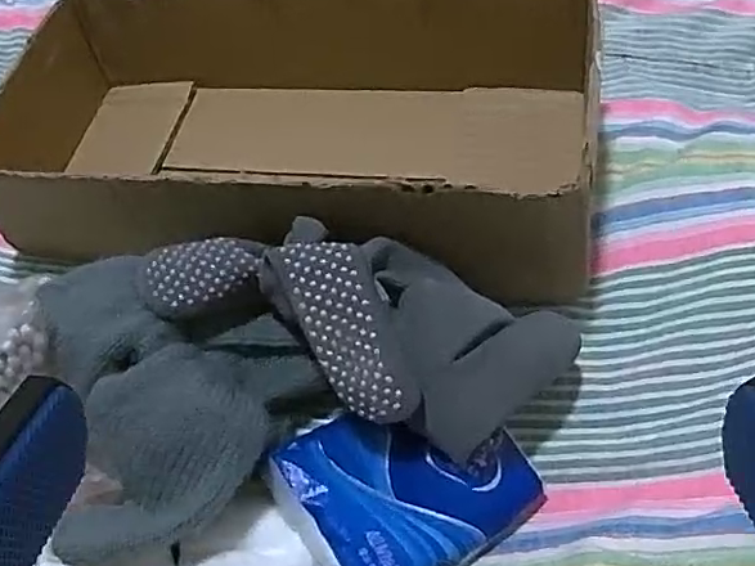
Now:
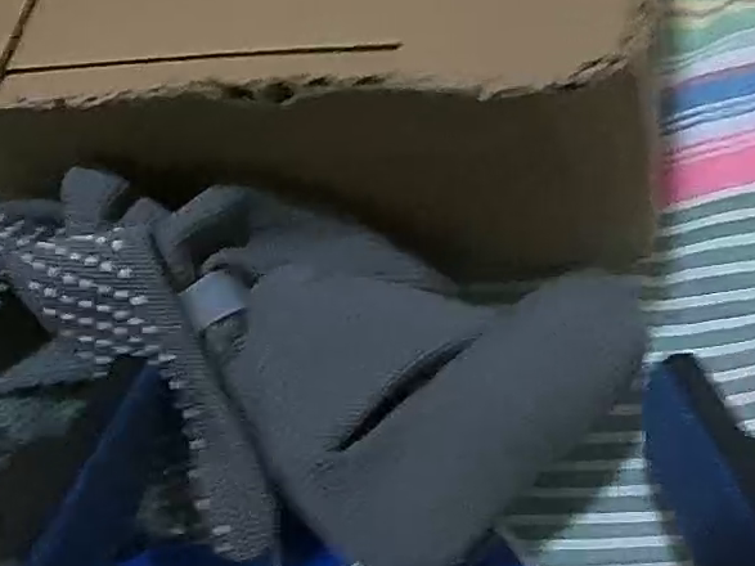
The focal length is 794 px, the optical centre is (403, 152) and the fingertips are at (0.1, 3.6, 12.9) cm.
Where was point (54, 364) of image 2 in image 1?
[260, 331]
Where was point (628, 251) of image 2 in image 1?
[571, 294]
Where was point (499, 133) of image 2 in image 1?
[519, 219]
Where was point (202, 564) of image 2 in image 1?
[356, 432]
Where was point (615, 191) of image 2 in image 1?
[569, 253]
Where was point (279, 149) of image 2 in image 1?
[409, 220]
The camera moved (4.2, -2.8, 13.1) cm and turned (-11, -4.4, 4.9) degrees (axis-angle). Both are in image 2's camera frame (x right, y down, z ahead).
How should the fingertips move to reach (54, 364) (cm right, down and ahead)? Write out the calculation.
Same point in image 1: (260, 331)
Lens distortion: too large to triangulate
Depth: about 12.7 cm
Right of the camera: about -6.2 cm
Down from the camera: about 3.7 cm
Offset = (right, down, depth) - fingertips = (-6.2, 3.7, 12.7) - (0.1, 3.6, 12.9) = (-6.3, 0.1, -0.2) cm
Between the fingers? no
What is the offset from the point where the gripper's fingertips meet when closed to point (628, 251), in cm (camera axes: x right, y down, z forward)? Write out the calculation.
Same point in image 1: (571, 294)
Lens distortion: small
With the camera's turn undone = (571, 294) rotated by (11, 4.4, -4.9) degrees = (638, 124)
Disparity in y = 124 - 251 = -127 px
Pixels from centre = 124 - 152 = -28 px
Depth = (focal length * move down - pixels from centre * move ahead) / disparity = (794 * (-2.8) - (-28) * 13.1) / (-127) = (-2223.2 - (-366.8)) / (-127) = -1856.4 / (-127) = 14.6 cm
Right of the camera: about 4.3 cm
Down from the camera: about 1.9 cm
Offset = (right, down, depth) - fingertips = (4.3, 1.9, 14.6) - (0.1, 3.6, 12.9) = (4.2, -1.7, 1.7) cm
Between the fingers? no
